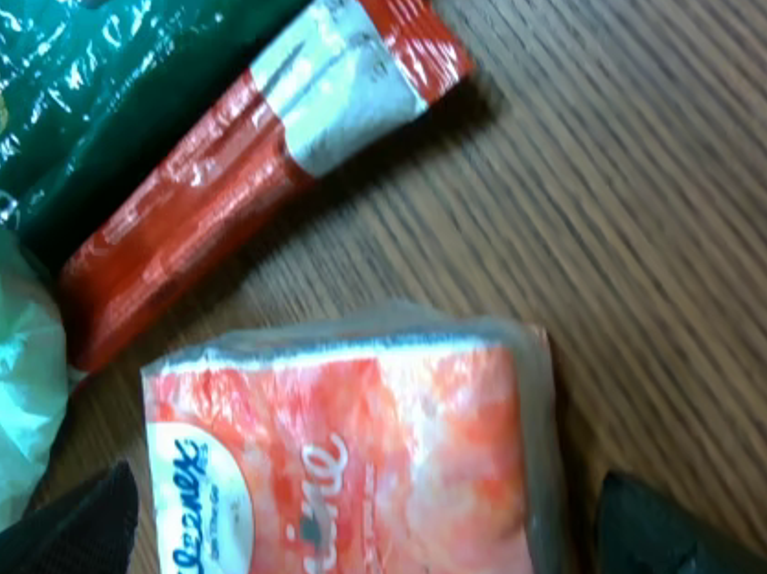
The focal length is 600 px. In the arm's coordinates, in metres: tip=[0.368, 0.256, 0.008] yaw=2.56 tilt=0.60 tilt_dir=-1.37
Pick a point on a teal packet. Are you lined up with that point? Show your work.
Teal packet: pixel (39, 59)
Going straight down, the gripper lands at: (366, 498)
Offset right in the picture ≈ -0.091 m
Offset up in the picture ≈ 0.085 m
Picture right, in the arm's axes = (cos(yaw), sin(yaw)) = (cos(2.56), sin(2.56)) = (-0.836, 0.549)
Picture up, in the arm's axes = (-sin(yaw), cos(yaw)) = (-0.549, -0.836)
Move = offset right * picture right + offset up * picture up = -0.091 * (-0.836, 0.549) + 0.085 * (-0.549, -0.836) = (0.029, -0.121) m
Goal = tip + move = (0.368, 0.256) + (0.029, -0.121) = (0.397, 0.135) m
Distance to move = sqrt(0.029^2 + (-0.121)^2) = 0.124 m
Lined up (within 0.02 m)? 0.124 >= 0.02, so no
